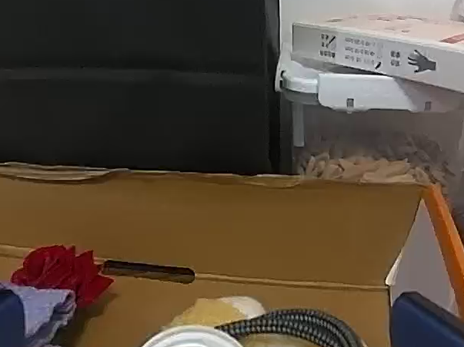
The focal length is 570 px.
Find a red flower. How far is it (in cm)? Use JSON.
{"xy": [51, 267], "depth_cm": 29.6}
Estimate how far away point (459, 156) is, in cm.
30.9
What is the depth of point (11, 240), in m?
0.365
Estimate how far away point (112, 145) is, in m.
0.335
